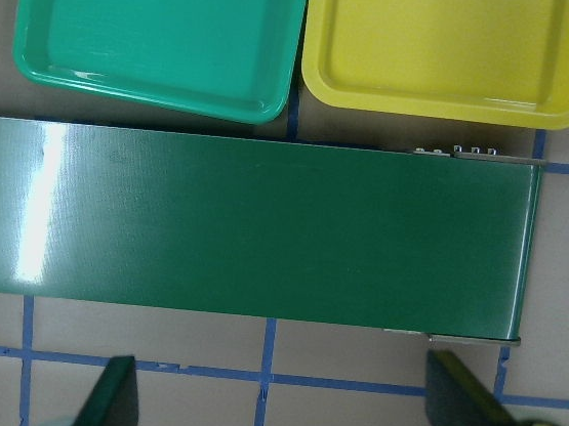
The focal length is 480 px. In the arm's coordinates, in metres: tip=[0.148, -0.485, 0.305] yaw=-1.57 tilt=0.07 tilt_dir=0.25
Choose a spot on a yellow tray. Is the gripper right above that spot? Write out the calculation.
Yellow tray: pixel (449, 33)
Spot straight below the gripper: (263, 248)
Error right in the picture ≈ 0.177 m
Error up in the picture ≈ 0.188 m
Picture right, in the arm's axes = (cos(yaw), sin(yaw)) = (cos(-1.57), sin(-1.57)) = (0.001, -1.000)
Picture up, in the arm's axes = (-sin(yaw), cos(yaw)) = (1.000, 0.001)
Move = error right · picture right + error up · picture up = 0.177 · (0.001, -1.000) + 0.188 · (1.000, 0.001) = (0.188, -0.177) m
Target = tip + move = (0.148, -0.485) + (0.188, -0.177) = (0.336, -0.662) m
Distance to move = √(0.188² + (-0.177)²) = 0.258 m
Lined up (within 0.02 m)? 0.258 ≥ 0.02, so no
